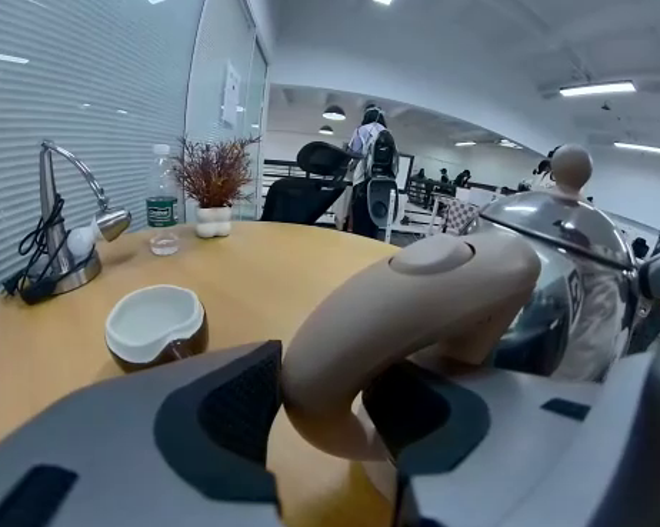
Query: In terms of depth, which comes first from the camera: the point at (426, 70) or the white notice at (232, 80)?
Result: the white notice at (232, 80)
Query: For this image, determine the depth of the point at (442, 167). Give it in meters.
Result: ~4.05 meters
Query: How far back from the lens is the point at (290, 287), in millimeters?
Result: ~367 millimeters
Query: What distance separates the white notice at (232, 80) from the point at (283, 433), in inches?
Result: ~82 inches
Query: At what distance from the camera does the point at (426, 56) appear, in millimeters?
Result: ~2289 millimeters
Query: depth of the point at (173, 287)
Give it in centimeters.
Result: ~20 centimeters
